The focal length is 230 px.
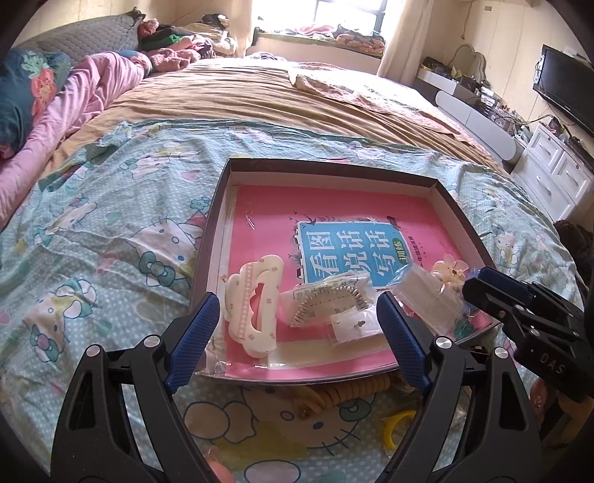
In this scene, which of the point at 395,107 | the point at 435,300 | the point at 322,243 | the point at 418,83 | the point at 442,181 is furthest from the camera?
the point at 418,83

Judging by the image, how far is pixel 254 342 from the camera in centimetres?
13.3

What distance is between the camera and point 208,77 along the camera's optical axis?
0.73 metres

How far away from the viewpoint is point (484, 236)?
274 millimetres

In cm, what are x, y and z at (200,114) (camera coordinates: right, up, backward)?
(-21.4, 27.4, -42.7)

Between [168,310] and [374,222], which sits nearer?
[168,310]

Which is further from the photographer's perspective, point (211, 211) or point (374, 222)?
point (374, 222)

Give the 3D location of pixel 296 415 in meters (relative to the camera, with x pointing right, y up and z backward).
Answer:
(0.000, -0.123, -0.123)

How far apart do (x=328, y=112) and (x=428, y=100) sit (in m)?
2.17

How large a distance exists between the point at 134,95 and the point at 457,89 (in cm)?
233.5

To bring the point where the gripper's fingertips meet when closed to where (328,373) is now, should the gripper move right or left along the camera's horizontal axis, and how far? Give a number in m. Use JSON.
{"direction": "right", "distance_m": 0.024}

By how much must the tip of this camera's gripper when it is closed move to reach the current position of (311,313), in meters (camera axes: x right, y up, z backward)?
(0.011, -0.020, -0.028)

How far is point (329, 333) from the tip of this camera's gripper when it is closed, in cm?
6.0

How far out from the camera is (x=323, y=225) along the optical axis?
0.802ft

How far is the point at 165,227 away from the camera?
0.21 metres

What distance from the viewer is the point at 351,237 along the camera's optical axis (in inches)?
9.29

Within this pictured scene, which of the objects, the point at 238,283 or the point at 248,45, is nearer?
the point at 238,283

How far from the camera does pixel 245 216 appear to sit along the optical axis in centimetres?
23.9

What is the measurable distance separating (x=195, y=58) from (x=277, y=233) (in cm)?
159.7

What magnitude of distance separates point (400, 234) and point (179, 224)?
0.25 metres

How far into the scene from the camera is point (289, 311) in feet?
0.54

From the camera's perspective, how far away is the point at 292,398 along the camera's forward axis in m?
0.13

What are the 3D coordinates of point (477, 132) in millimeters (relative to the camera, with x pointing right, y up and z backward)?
(1417, 818, -1227)

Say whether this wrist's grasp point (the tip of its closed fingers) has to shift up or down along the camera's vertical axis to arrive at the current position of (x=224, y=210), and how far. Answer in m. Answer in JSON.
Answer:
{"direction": "up", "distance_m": 0.062}

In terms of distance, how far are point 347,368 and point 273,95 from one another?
67.1 cm

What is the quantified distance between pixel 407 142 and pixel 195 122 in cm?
49.2

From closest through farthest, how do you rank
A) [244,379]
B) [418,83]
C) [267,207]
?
[244,379] → [267,207] → [418,83]
